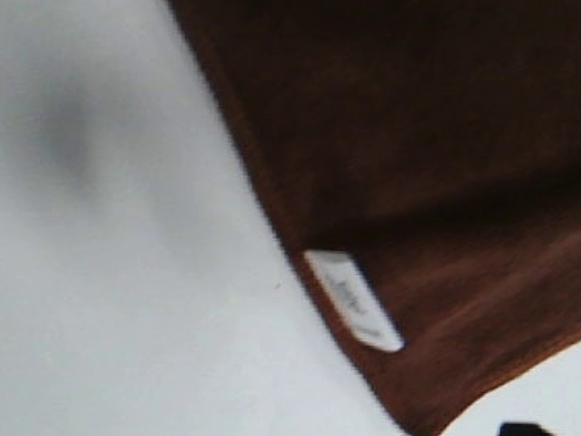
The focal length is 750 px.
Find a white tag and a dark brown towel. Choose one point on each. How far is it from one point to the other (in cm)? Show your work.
White tag: at (337, 273), depth: about 20.7 cm
Dark brown towel: at (497, 124), depth: about 19.6 cm
Gap in the image plane: about 5.5 cm
Depth gap = 20.7 - 19.6 = 1.1 cm
Straight-line distance = sqrt(gap in the image plane^2 + depth gap^2) = sqrt(5.5^2 + 1.1^2) = 5.6 cm
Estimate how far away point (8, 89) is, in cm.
18.9
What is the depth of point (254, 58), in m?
0.187
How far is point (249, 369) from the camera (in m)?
0.224
